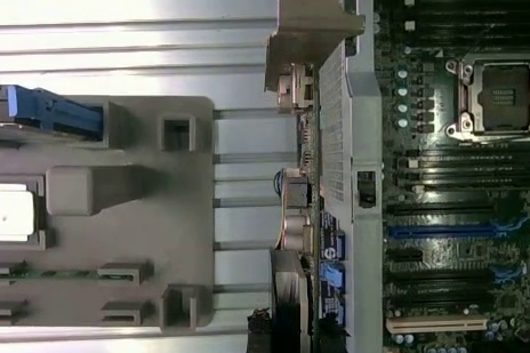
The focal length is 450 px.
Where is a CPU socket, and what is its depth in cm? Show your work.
Location: (504, 87)
Edges: (503, 53), (503, 139)
Apparent size = 139 - 53 = 86 px
Real size ≈ 7.5 cm
Distance = focal length × real size / apparent size = 450 × 7.5 / 86 = 39.2 cm
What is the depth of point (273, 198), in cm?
41.1
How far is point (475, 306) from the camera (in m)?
0.400
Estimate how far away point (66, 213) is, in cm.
26.2
